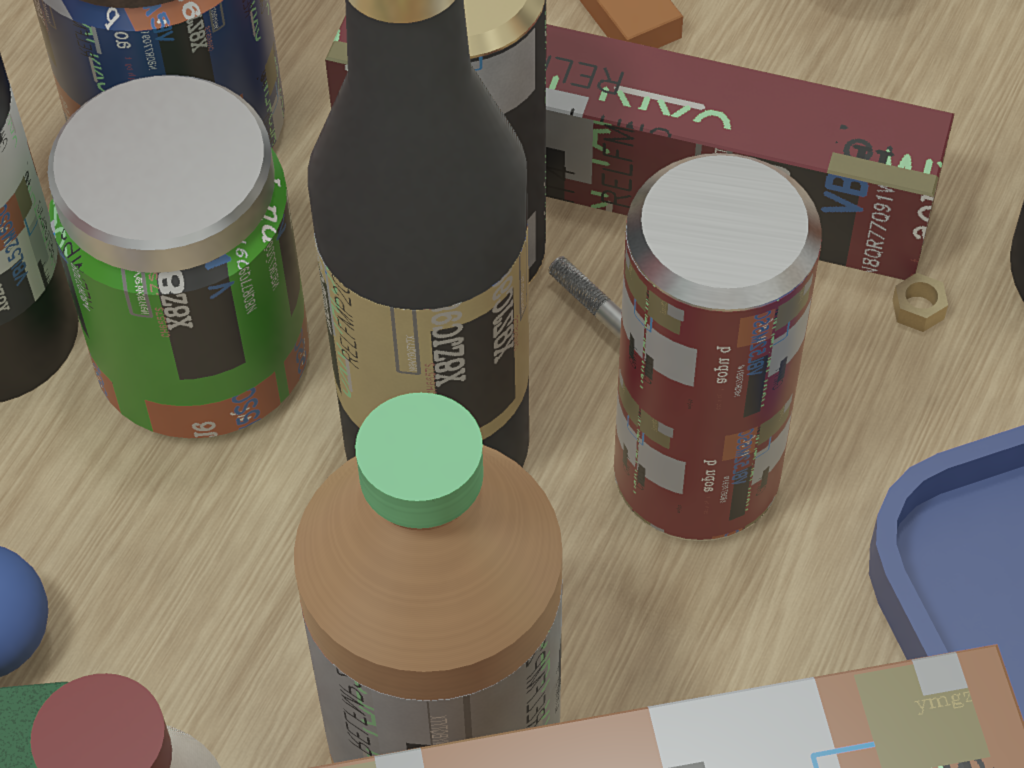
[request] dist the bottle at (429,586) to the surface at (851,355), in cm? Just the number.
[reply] 24.6
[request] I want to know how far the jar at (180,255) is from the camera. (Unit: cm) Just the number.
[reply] 64.9
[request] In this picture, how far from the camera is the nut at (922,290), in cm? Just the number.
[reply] 75.6
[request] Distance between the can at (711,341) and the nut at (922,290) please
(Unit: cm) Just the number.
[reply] 16.7
